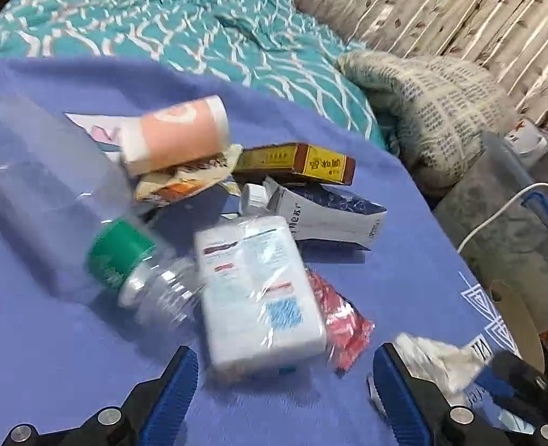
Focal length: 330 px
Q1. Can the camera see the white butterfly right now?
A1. No.

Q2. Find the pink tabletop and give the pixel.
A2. I'd need a view that shows the pink tabletop, and this one doesn't.

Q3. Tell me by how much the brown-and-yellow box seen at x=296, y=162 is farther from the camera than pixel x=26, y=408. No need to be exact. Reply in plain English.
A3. The depth gap between pixel x=26, y=408 and the farther brown-and-yellow box seen at x=296, y=162 is 13 centimetres.

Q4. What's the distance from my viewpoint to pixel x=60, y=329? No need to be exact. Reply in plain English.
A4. In camera coordinates, pixel x=60, y=329 has a depth of 14 centimetres.

